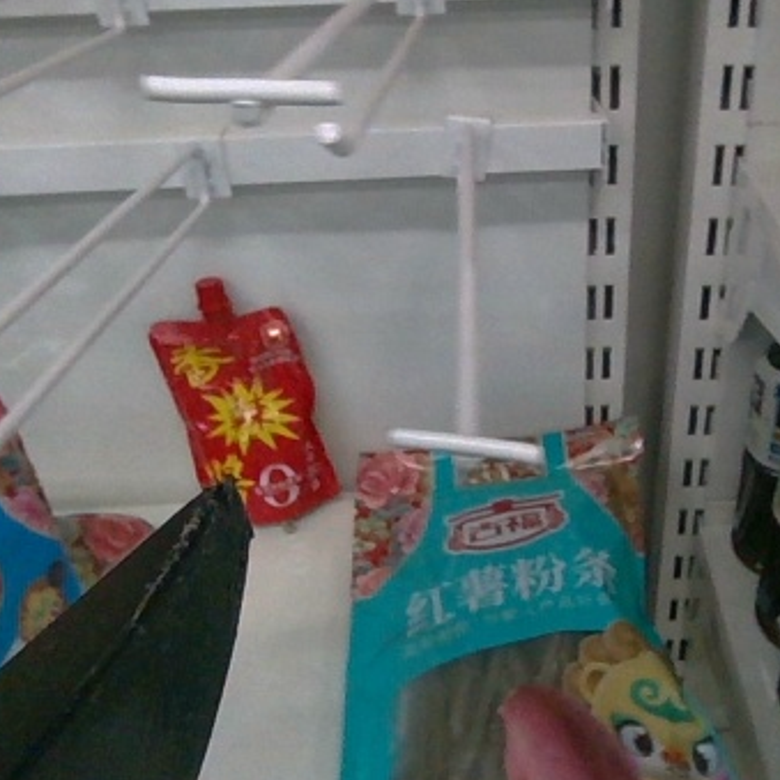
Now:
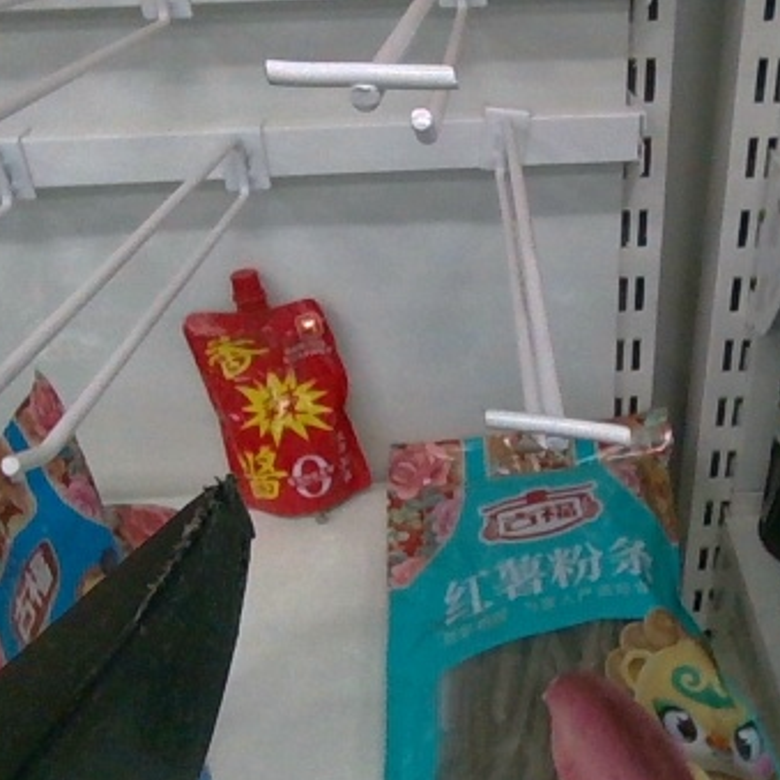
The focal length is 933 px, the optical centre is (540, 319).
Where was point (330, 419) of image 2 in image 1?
[297, 428]
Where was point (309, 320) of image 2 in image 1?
[275, 329]
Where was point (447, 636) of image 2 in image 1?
[408, 647]
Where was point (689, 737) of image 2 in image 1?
[644, 751]
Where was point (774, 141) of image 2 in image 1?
[740, 148]
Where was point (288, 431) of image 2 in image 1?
[255, 440]
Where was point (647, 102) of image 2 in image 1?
[612, 109]
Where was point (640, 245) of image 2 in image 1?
[608, 252]
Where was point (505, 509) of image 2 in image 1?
[471, 519]
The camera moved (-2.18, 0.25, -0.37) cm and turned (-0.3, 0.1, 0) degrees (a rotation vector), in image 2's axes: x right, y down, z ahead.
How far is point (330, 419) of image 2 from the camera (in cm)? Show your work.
Same point in image 1: (297, 428)
Lens distortion: small
With the camera's turn undone = (297, 428) rotated by (0.3, -0.1, 0) degrees = (295, 423)
Parallax in x = 295 - 330 = -35 px
Pixels from centre = 295 - 540 = -245 px
Depth = (focal length * move right - pixels from centre * move ahead) / parallax = (933 * (-2.18) - (-245) * (-0.37)) / (-35) = (-2033.94 - 90.65) / (-35) = -2124.59 / (-35) = 60.7 cm
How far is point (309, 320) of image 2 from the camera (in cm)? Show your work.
Same point in image 1: (275, 329)
Lens distortion: small
With the camera's turn undone = (275, 329) rotated by (0.3, -0.1, 0) degrees = (273, 324)
Parallax in x = 273 - 309 = -36 px
Pixels from centre = 273 - 540 = -267 px
Depth = (focal length * move right - pixels from centre * move ahead) / parallax = (933 * (-2.18) - (-267) * (-0.37)) / (-36) = (-2033.94 - 98.79) / (-36) = -2132.73 / (-36) = 59.2 cm
